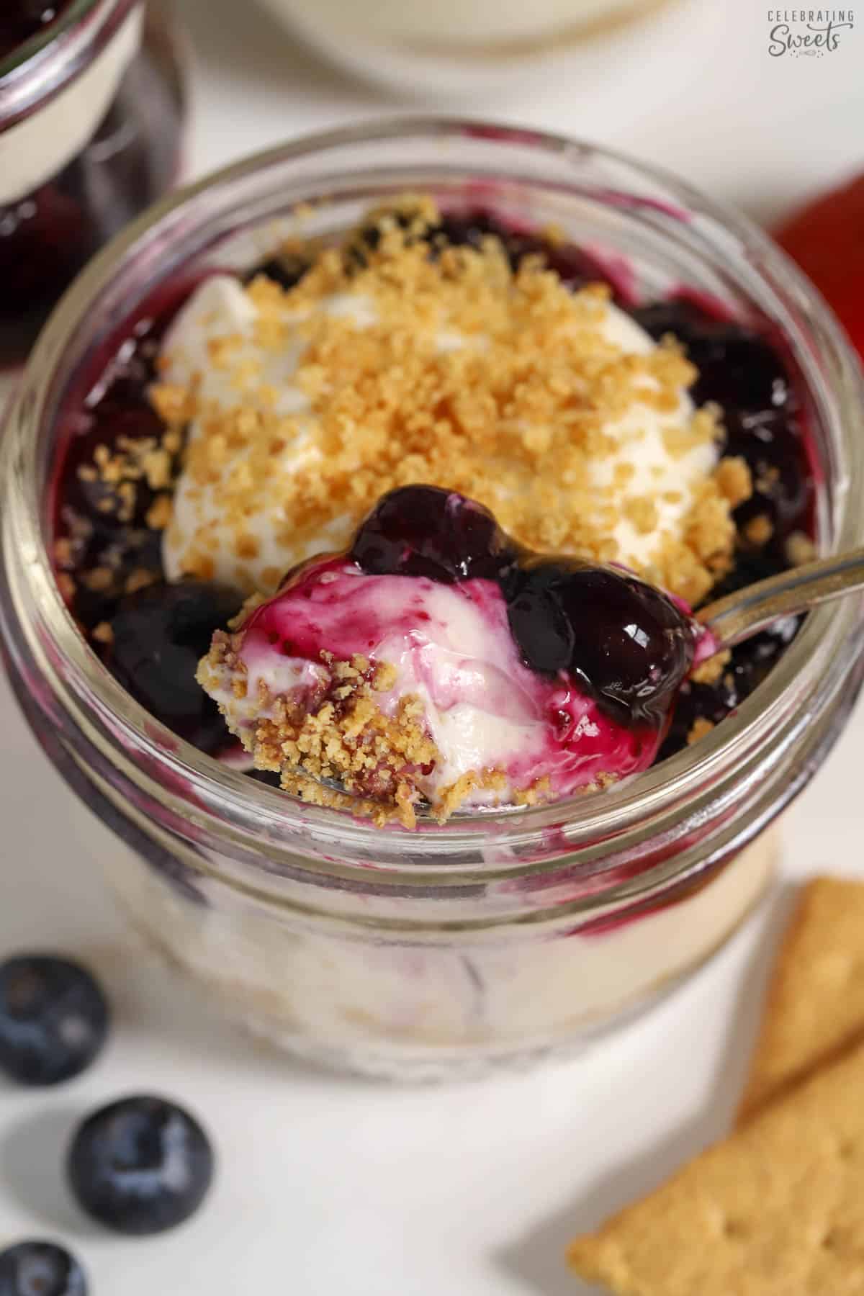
**Question:** The cooked blueberry at <603, 635> length in m?
**Answer:** It's 0.016 m long.

**Question:** What's the distance from my viewpoint to the cooked blueberry at <603, 635> in m?
**Answer:** The cooked blueberry at <603, 635> sits about 0.206 m away.

